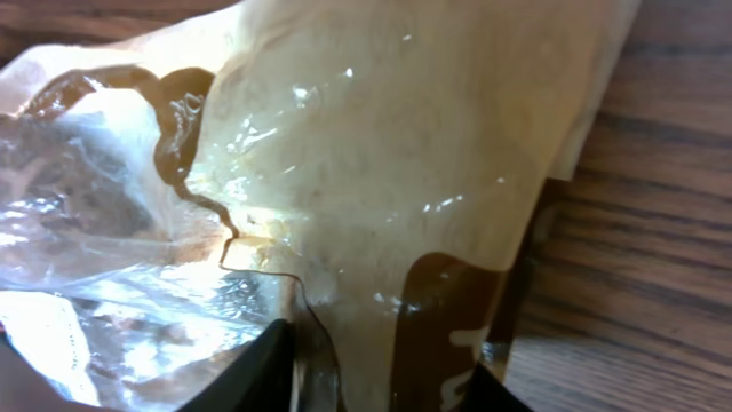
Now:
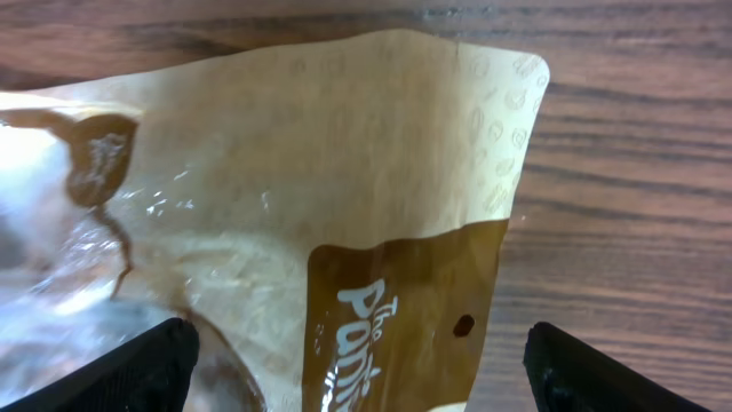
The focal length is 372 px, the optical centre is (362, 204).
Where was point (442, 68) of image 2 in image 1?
out of view
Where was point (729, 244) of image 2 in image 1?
out of view
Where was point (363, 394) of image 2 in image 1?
out of view
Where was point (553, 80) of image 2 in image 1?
out of view
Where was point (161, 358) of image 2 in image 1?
on the gripper
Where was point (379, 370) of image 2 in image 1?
out of view
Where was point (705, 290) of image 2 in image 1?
out of view
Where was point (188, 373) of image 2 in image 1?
on the gripper
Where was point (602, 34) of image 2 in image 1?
out of view
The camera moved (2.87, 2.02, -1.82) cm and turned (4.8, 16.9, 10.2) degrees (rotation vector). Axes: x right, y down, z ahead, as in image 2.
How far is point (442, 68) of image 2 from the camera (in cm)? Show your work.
In image 1: out of view, so can't triangulate
Depth by eye ~ 9.4 cm
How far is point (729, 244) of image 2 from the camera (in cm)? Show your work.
In image 1: out of view, so can't triangulate
Depth by eye ~ 10.9 cm
